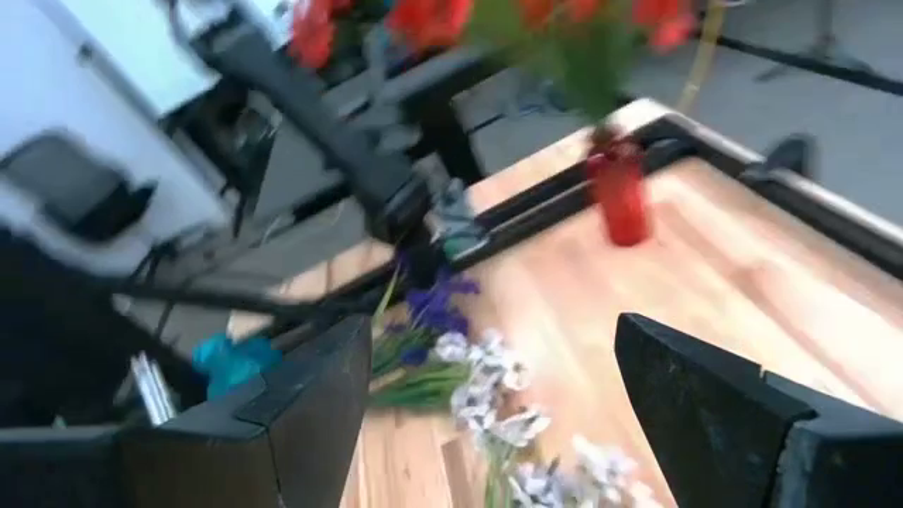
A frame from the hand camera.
### How far does the red vase at x=615, y=154 lie from the point of view of this shot? Tell me briefly.
In this image, the depth of the red vase at x=615, y=154 is roughly 45cm.

### would the red vase at x=615, y=154 be more than 6.9cm across
(Y/N)
N

